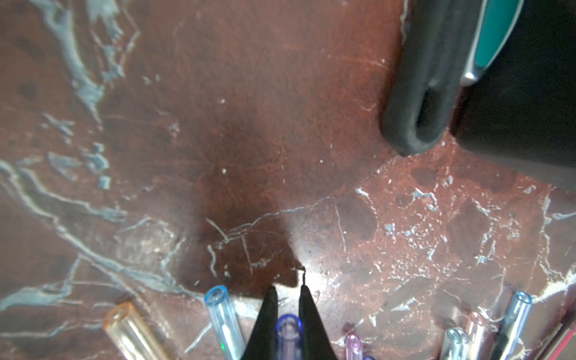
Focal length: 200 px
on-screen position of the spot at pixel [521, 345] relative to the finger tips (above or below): below
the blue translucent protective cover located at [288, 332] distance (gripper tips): 0.6 inches
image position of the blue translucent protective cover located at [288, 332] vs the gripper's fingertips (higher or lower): lower
